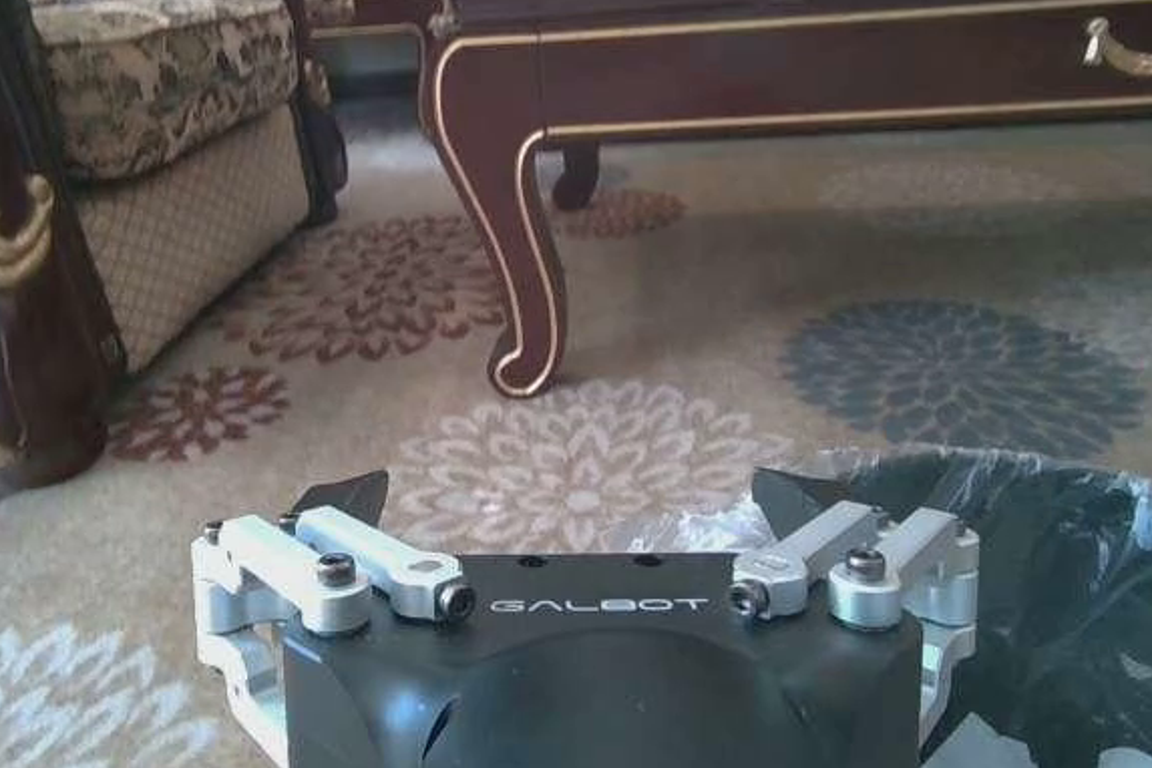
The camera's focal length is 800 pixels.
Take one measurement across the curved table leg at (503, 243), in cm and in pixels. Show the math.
True size ≈ 40.7 cm
Edges: (478, 40), (522, 397)
Size in the image = √((522 - 478)² + (397 - 40)²) = 360 px
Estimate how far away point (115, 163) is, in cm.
90.2
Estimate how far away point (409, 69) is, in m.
2.72
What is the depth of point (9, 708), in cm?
59.3
